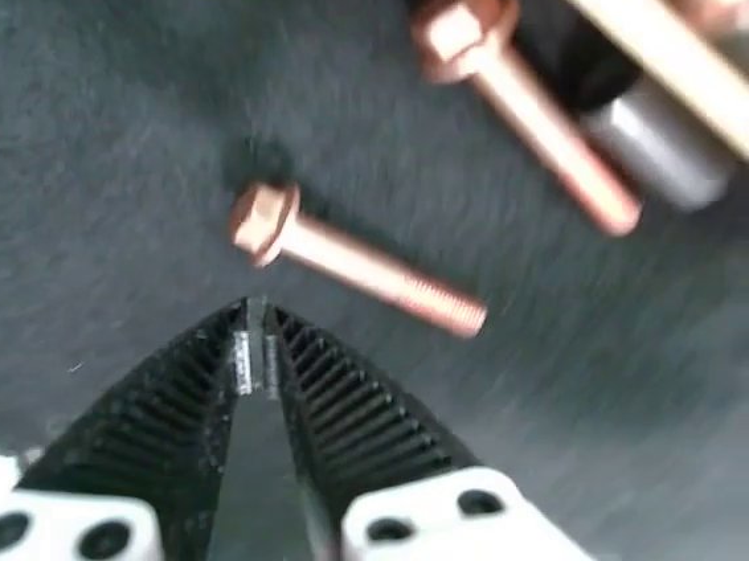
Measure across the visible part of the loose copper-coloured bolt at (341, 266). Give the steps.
True span ≈ 6.5 cm
Edges: (238, 201), (430, 323)
Span in the image = √((430 − 238)² + (323 − 201)²) = 227 px
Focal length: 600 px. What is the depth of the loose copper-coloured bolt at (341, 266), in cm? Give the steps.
Depth = focal length × true span ÷ span in the image = 600 × 6.5 ÷ 227 = 17.2 cm
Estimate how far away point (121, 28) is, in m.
0.139
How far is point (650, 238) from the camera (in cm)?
14.7
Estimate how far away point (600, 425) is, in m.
0.181
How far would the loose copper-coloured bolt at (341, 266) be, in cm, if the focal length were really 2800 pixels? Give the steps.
Depth = focal length × true span ÷ span in the image = 2800 × 6.5 ÷ 227 = 80.2 cm
